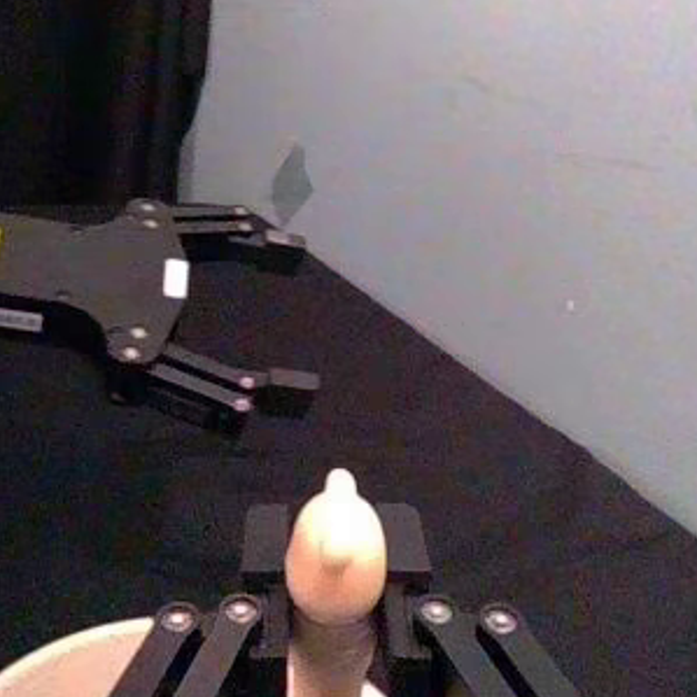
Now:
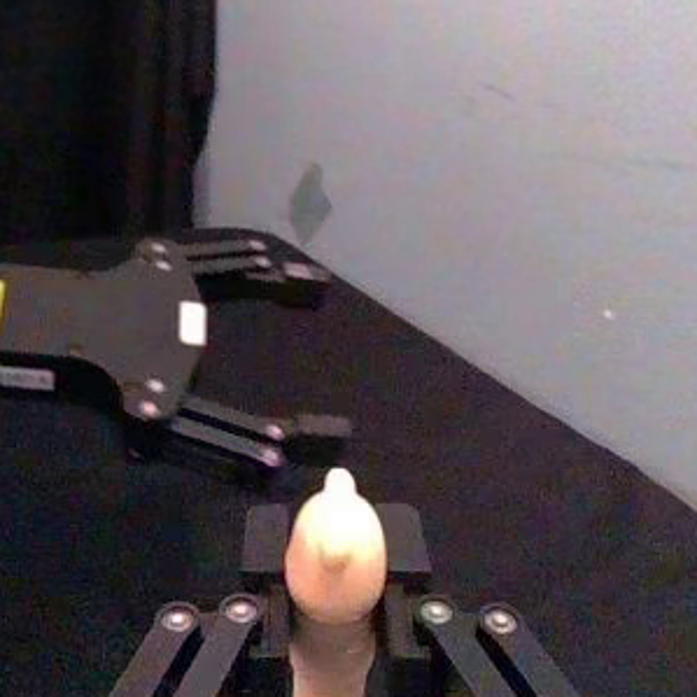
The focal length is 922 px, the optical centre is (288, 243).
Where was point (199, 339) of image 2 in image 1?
[181, 293]
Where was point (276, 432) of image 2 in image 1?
[249, 382]
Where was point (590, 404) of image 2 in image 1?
[548, 390]
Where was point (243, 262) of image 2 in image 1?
[227, 225]
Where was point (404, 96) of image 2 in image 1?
[390, 85]
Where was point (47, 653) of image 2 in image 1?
[19, 586]
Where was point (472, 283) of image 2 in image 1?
[443, 269]
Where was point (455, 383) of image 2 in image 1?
[421, 364]
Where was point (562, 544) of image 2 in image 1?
[512, 516]
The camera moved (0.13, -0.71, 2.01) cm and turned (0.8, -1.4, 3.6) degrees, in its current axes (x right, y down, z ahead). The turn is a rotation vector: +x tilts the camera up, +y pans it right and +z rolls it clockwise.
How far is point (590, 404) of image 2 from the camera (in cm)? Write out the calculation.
Same point in image 1: (548, 390)
Lens distortion: small
With the camera's turn undone = (548, 390) rotated by (-0.8, 1.4, -3.6) degrees = (582, 387)
Disparity in y = 387 - 404 = -17 px
Pixels from centre = 387 - 243 = 144 px
Depth = (focal length * move down - pixels from centre * move ahead) / disparity = (922 * (-0.71) - 144 * 2.01) / (-17) = (-654.62 - 289.44) / (-17) = -944.06 / (-17) = 55.5 cm
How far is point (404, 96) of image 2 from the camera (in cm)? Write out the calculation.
Same point in image 1: (390, 85)
Lens distortion: small
With the camera's turn undone = (390, 85) rotated by (-0.8, 1.4, -3.6) degrees = (403, 91)
Disparity in y = 91 - 96 = -5 px, too small to triangulate
Depth ≈ 67.6 cm
